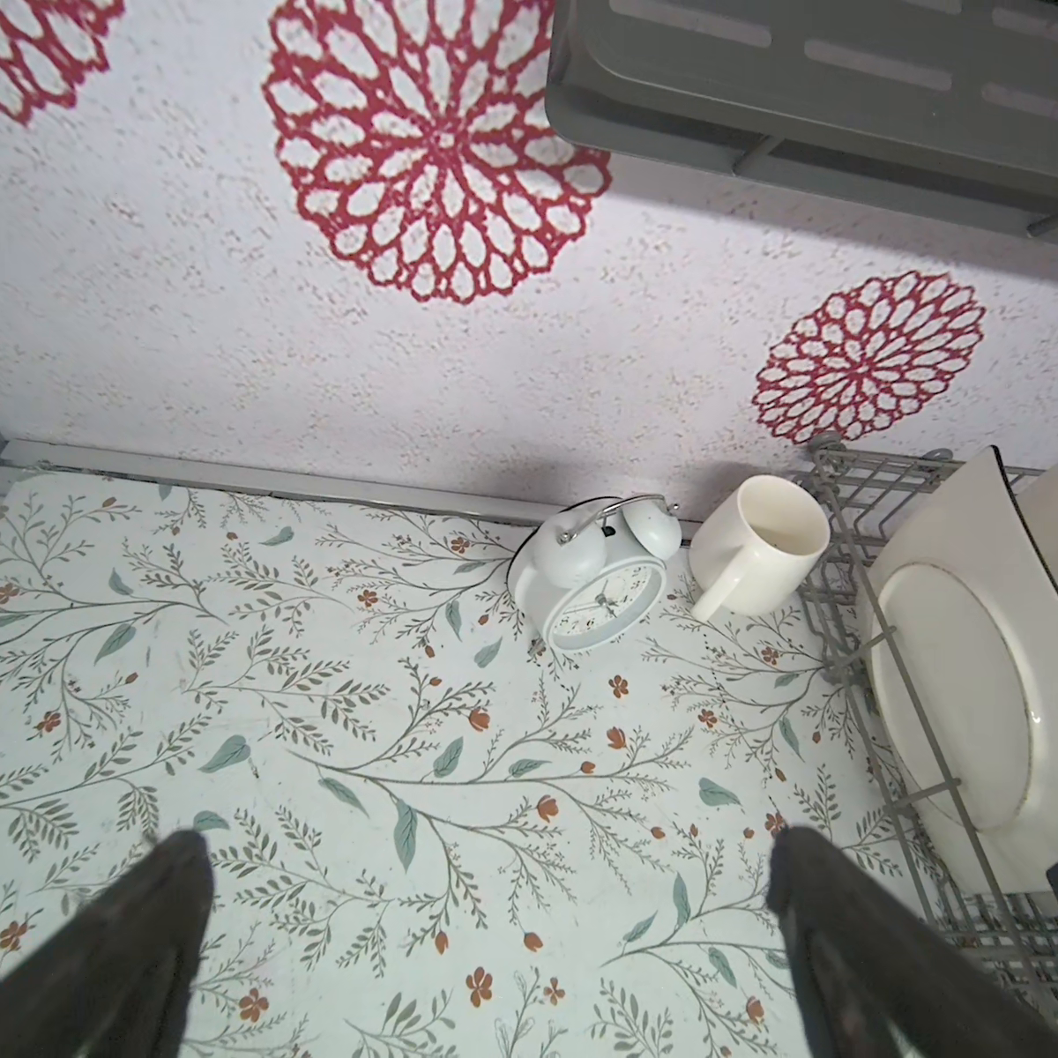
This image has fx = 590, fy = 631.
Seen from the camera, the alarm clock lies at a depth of 36.8cm.
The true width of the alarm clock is 12.2cm.
